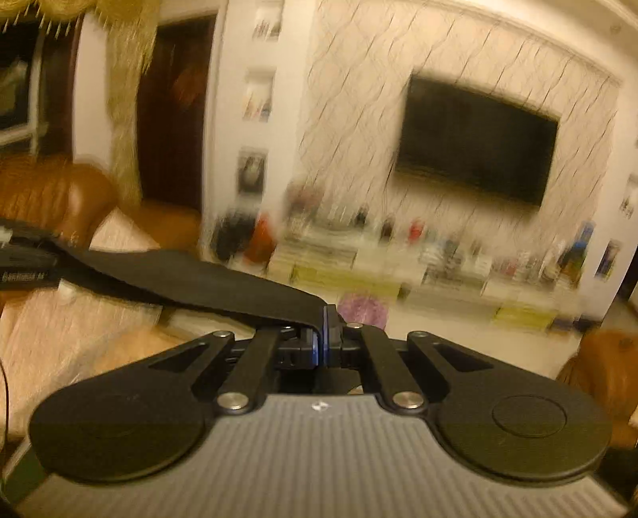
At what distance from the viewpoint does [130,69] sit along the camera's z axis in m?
1.873

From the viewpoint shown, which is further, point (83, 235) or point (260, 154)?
point (260, 154)

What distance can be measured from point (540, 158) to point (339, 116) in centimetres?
146.1

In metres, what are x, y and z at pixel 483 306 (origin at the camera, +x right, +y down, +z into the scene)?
(1.170, 0.455, 1.896)

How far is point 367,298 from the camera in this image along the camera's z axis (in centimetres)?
156.7

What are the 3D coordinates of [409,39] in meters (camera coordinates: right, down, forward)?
(0.589, -1.384, 1.588)

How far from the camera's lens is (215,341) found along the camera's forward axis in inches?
3.27

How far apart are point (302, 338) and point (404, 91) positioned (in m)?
2.042

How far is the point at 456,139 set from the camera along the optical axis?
1698 mm

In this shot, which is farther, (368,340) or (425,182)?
(425,182)

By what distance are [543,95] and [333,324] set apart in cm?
238.3

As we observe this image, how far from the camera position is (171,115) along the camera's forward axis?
2.189 metres

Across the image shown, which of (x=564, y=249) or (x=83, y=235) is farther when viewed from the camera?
(x=564, y=249)

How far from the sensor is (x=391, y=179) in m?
2.018

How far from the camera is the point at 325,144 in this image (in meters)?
2.018

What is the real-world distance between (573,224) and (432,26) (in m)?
1.880

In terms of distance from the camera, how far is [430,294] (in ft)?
6.369
